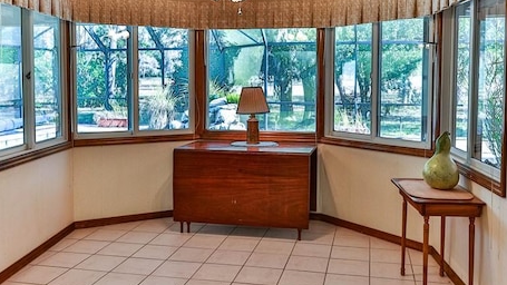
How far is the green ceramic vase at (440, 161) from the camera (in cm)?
282.6
